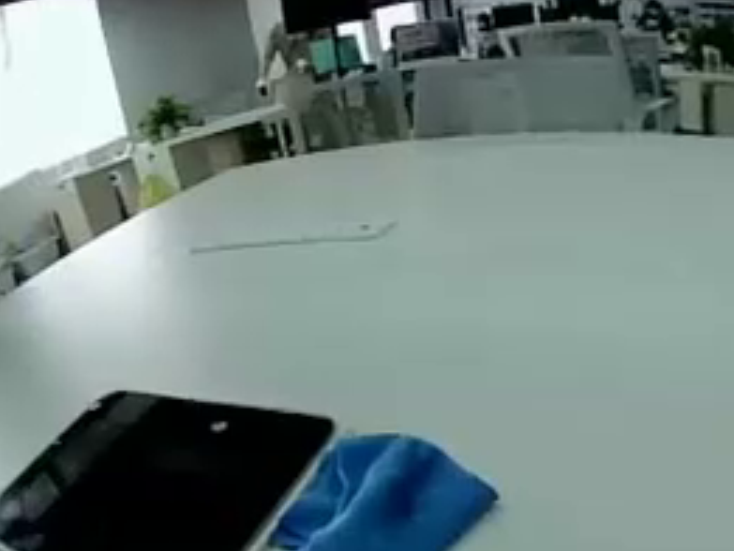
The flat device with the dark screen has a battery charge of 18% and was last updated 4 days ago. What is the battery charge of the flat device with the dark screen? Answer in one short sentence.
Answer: Its battery charge is 18%.
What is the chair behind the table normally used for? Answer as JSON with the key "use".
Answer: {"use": "sitting on"}
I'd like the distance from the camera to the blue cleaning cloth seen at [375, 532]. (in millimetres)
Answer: 223 millimetres.
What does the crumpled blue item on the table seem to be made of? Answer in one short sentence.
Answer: It seems to be made of soft fabric.
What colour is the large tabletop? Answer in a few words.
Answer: White or pale grey.
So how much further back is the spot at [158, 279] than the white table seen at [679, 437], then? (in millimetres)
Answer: 458 millimetres.
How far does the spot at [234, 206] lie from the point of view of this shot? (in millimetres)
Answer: 1023 millimetres.
